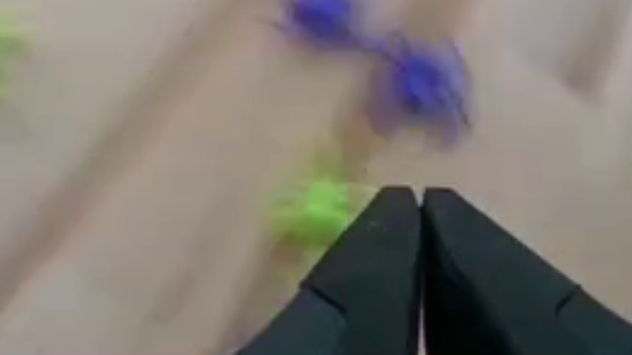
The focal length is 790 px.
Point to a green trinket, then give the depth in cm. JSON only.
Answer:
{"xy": [314, 210], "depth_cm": 17.7}

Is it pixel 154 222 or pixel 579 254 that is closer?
pixel 154 222

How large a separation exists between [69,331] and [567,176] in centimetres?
12.3

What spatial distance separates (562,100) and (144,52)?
0.110 meters

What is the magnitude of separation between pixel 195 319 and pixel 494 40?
0.366 feet

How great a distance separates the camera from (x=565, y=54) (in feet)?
0.714

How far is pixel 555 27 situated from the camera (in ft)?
0.726

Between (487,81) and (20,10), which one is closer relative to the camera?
(20,10)

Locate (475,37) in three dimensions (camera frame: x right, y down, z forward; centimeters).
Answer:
(4.4, -3.8, 21.2)

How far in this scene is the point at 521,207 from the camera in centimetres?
19.2

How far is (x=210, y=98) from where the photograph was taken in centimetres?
18.3

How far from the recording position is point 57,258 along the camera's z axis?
0.159 meters

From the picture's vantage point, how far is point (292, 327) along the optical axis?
0.069 meters

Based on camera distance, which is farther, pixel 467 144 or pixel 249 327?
pixel 467 144

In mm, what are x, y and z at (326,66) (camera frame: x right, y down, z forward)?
(3, -28, 195)

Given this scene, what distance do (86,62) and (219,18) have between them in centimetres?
3.4

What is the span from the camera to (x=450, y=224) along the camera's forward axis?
90 millimetres

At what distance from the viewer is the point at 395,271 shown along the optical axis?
0.079 m
